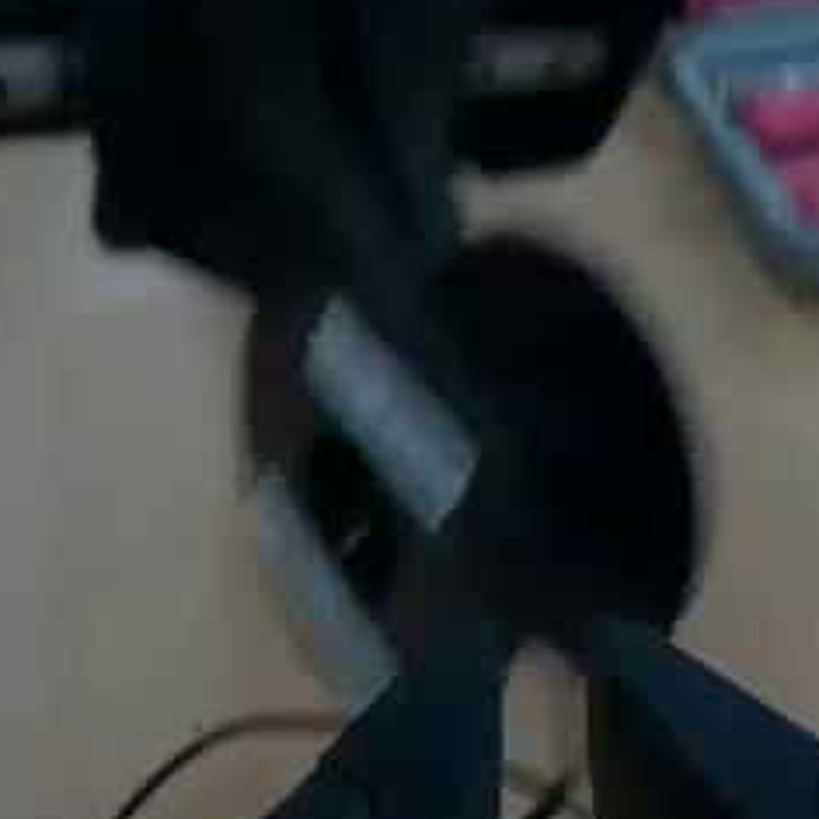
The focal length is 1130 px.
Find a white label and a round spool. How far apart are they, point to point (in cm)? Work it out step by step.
White label: pixel (406, 433), depth ~ 15.4 cm
Round spool: pixel (475, 472), depth ~ 14.9 cm
Offset in the image plane ~ 1.1 cm
Depth offset = 15.4 - 14.9 = 0.5 cm
Distance = sqrt(offset in the image plane**2 + depth offset**2) = sqrt(1.1**2 + 0.5**2) = 1.2 cm
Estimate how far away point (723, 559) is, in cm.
26.9
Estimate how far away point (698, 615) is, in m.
0.258
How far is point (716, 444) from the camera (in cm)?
29.6
